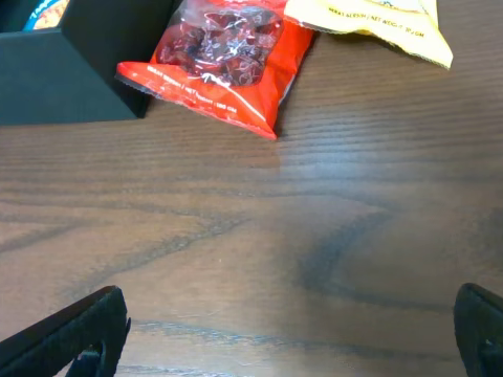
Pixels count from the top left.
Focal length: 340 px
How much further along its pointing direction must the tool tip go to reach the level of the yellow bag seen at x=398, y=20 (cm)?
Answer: 16.2 centimeters.
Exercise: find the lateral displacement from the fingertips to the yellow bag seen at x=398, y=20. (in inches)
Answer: Estimate: 2.7 inches right.
